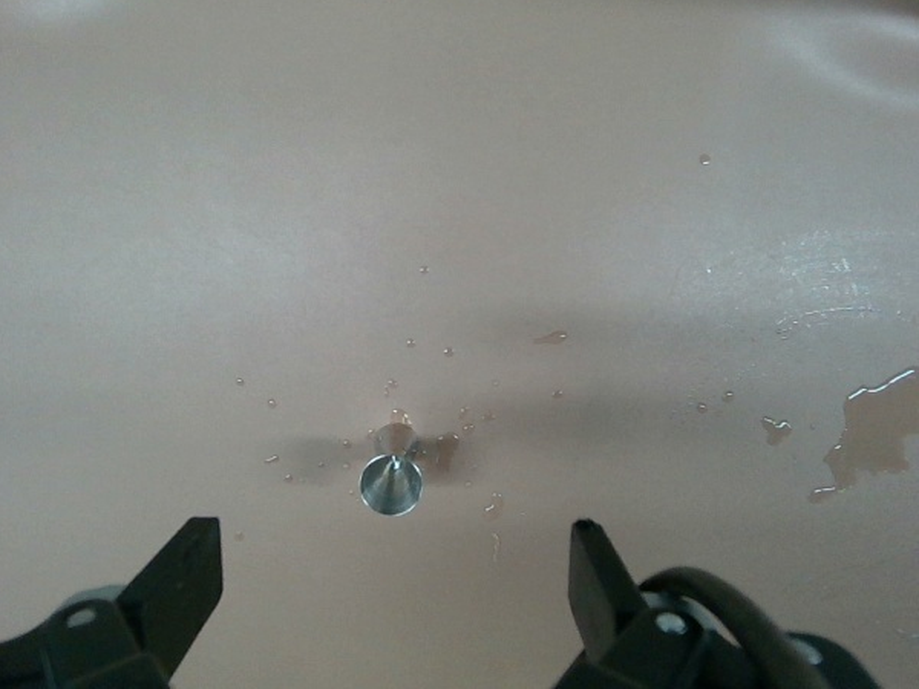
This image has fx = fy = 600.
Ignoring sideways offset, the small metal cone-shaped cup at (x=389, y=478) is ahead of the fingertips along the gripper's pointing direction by 11.5 in.
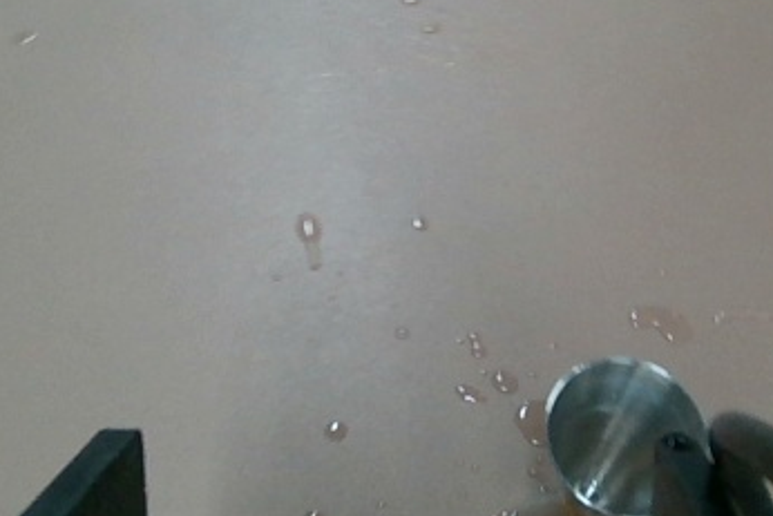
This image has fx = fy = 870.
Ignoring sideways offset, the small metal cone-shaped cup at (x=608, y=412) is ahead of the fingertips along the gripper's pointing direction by 3.8 in.
